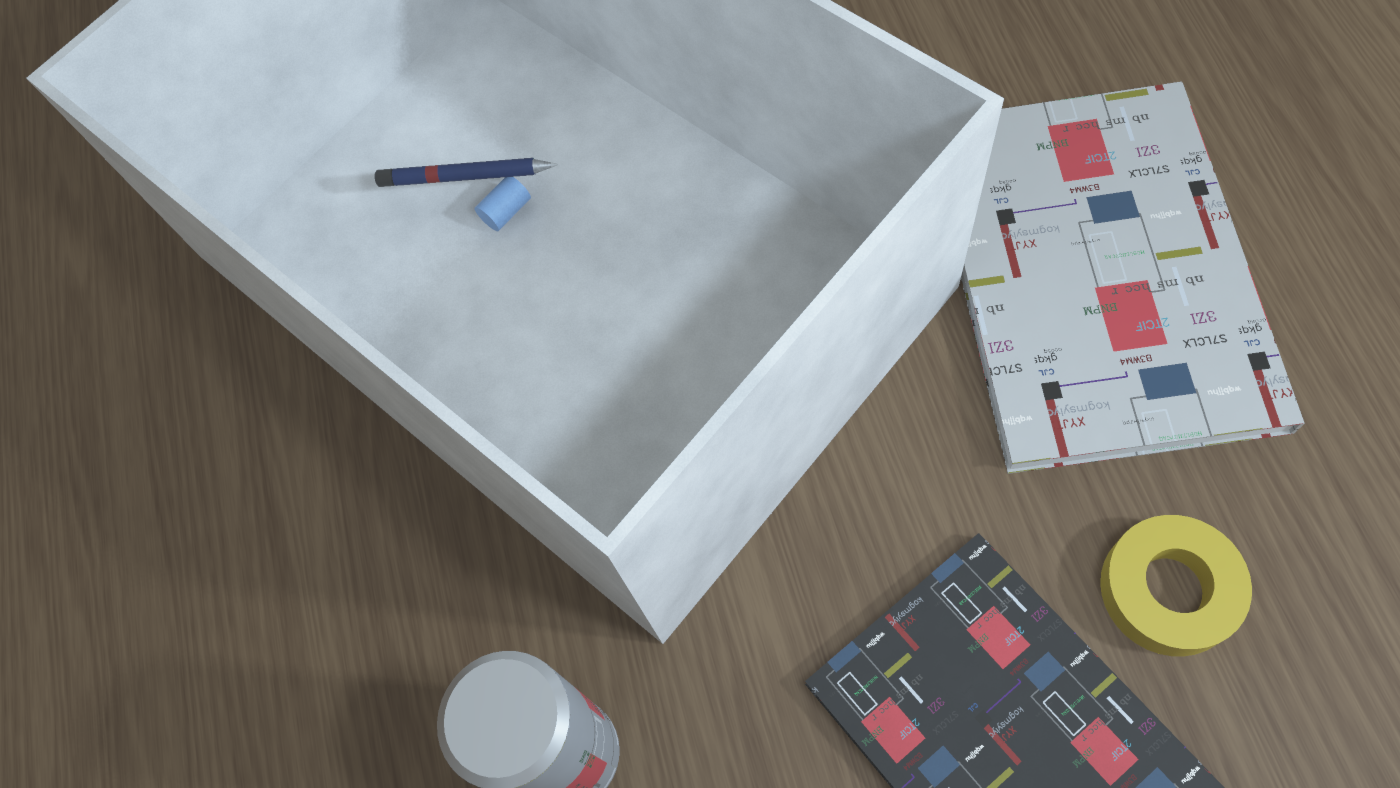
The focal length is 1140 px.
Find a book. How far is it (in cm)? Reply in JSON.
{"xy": [1116, 288], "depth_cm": 62.3}
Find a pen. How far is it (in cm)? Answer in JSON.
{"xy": [460, 172], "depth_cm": 67.5}
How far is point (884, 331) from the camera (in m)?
0.571
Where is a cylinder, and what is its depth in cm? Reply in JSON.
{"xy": [502, 203], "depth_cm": 67.6}
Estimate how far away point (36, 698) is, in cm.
60.4
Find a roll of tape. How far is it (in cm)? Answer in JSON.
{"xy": [1208, 566], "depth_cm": 55.7}
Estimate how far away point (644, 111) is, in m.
0.715
